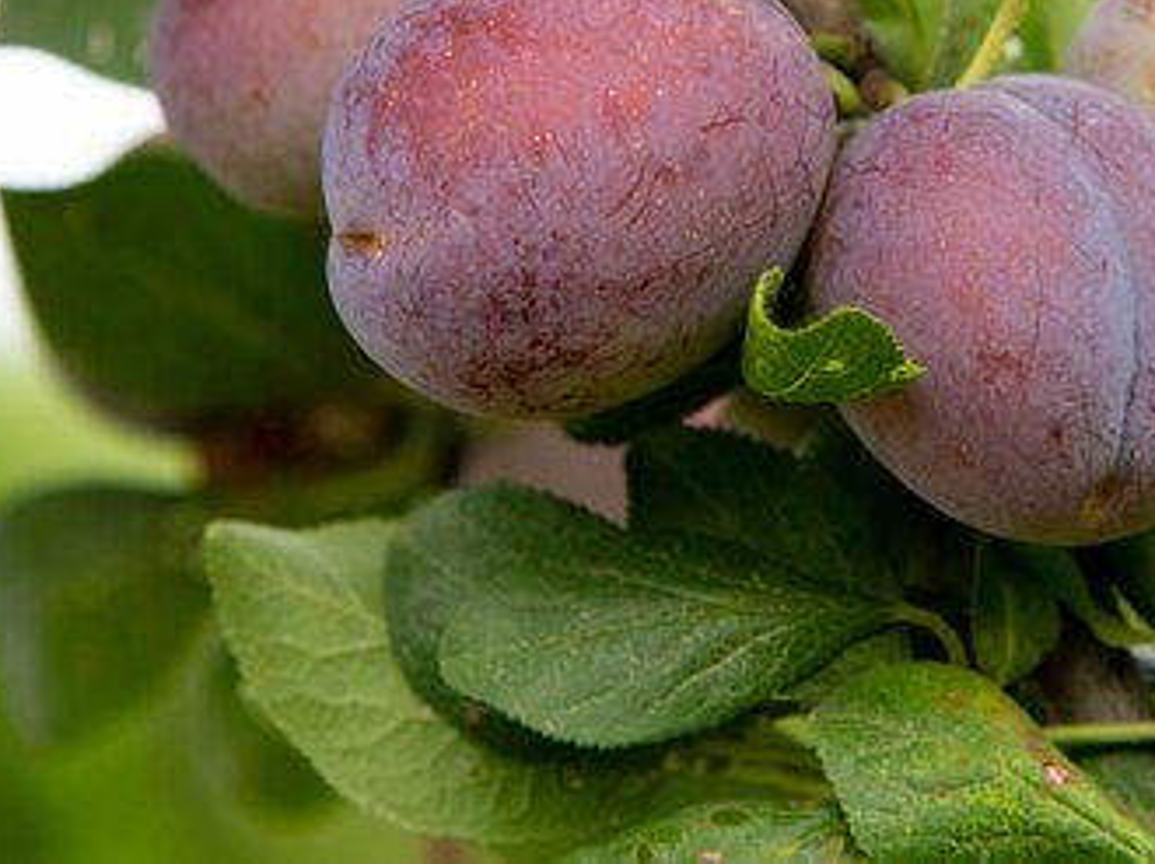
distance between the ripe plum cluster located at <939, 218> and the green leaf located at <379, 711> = 3.3 inches
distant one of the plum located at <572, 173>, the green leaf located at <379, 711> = The green leaf
